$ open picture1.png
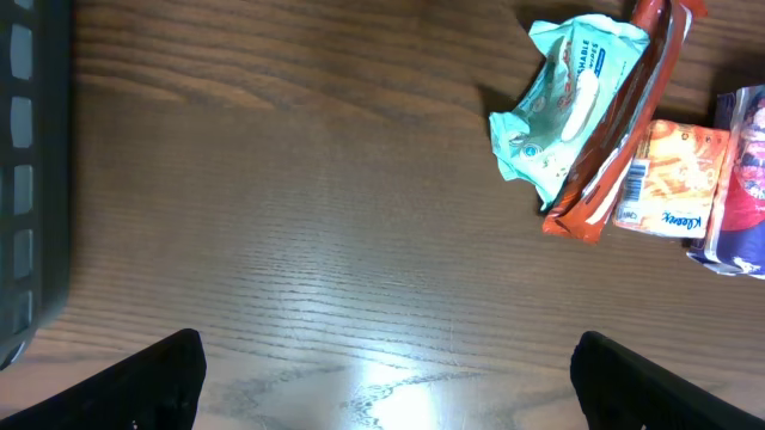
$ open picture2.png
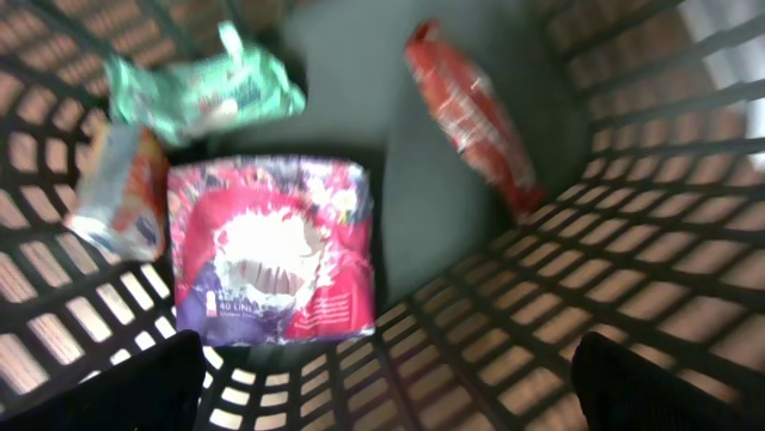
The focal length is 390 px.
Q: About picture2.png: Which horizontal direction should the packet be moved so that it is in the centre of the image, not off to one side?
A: right
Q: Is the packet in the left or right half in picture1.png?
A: right
